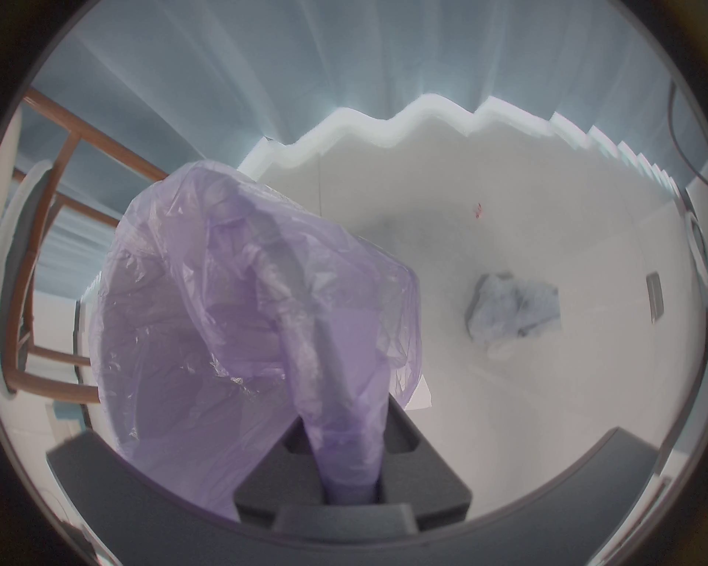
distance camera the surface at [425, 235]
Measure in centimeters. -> Around 28.5 centimeters
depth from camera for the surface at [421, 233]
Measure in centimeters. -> Around 28.7 centimeters
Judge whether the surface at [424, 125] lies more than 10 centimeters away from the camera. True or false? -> True
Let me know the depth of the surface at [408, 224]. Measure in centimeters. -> Around 29.6 centimeters
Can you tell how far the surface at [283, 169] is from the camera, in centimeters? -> Around 39.0 centimeters
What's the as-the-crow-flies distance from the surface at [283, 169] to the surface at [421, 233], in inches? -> Around 13.6 inches
